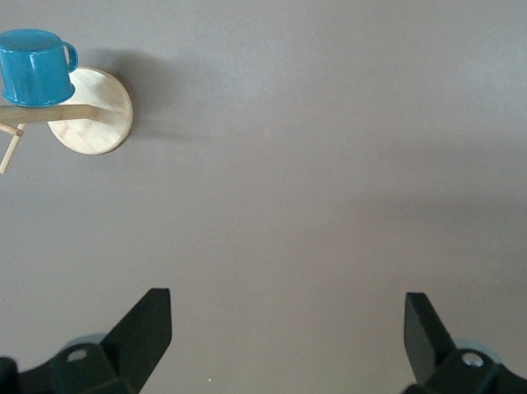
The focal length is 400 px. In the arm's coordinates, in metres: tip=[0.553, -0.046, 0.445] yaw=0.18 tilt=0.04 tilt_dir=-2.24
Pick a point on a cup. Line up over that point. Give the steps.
Cup: at (35, 65)
Spot straight below the gripper: (315, 172)
Offset right in the picture: about -0.306 m
Offset up in the picture: about 0.148 m
Picture right, in the arm's axes = (cos(yaw), sin(yaw)) = (cos(0.18), sin(0.18)) = (0.984, 0.179)
Picture up, in the arm's axes = (-sin(yaw), cos(yaw)) = (-0.179, 0.984)
Move = offset right * picture right + offset up * picture up = -0.306 * (0.984, 0.179) + 0.148 * (-0.179, 0.984) = (-0.328, 0.091) m
Goal = tip + move = (0.553, -0.046) + (-0.328, 0.091) = (0.225, 0.045) m
Distance to move = sqrt((-0.328)^2 + 0.091^2) = 0.340 m
Lined up before moving (within 0.02 m)? 0.340 >= 0.02, so no
